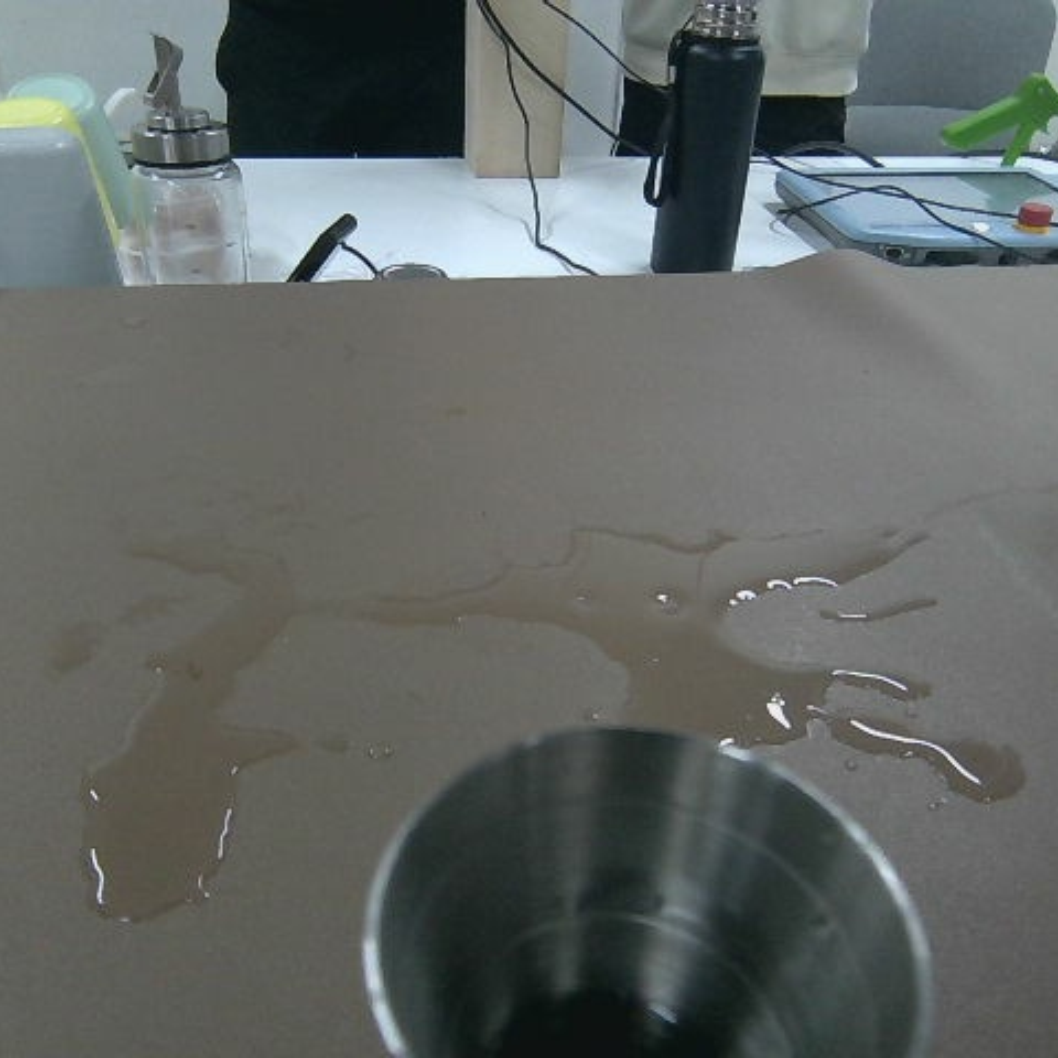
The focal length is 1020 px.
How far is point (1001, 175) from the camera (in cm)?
110.9
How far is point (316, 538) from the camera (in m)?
0.34
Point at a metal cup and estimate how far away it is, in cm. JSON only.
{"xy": [616, 891], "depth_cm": 11.5}
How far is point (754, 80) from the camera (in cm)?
78.6
